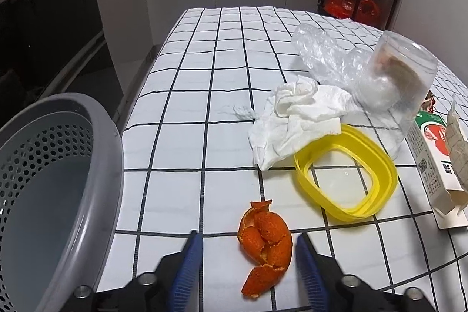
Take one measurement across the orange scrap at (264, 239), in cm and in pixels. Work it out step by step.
Real size ≈ 4.6 cm
Endpoints: (262, 201), (268, 289)
Size in the image = sqrt((268 - 262)^2 + (289 - 201)^2) = 88 px
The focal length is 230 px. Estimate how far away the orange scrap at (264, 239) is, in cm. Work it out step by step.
Depth = focal length * real size / size in the image = 230 * 4.6 / 88 = 12.0 cm
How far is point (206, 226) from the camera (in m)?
0.132
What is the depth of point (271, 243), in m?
0.110
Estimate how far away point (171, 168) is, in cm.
15.2
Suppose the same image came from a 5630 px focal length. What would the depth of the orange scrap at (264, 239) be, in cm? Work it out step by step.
Depth = focal length * real size / size in the image = 5630 * 4.6 / 88 = 294.3 cm
